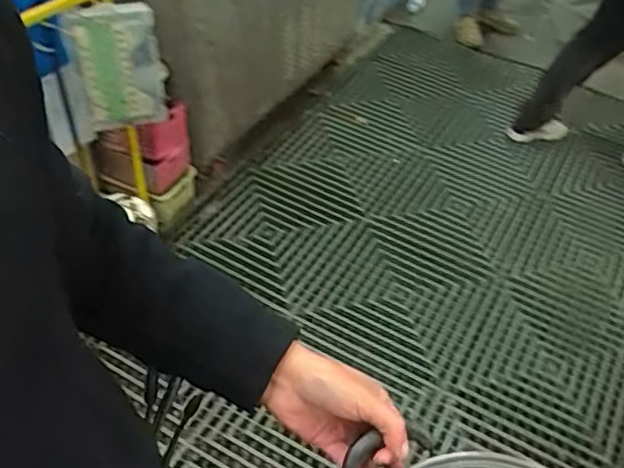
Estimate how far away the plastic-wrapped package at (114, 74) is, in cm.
134.6
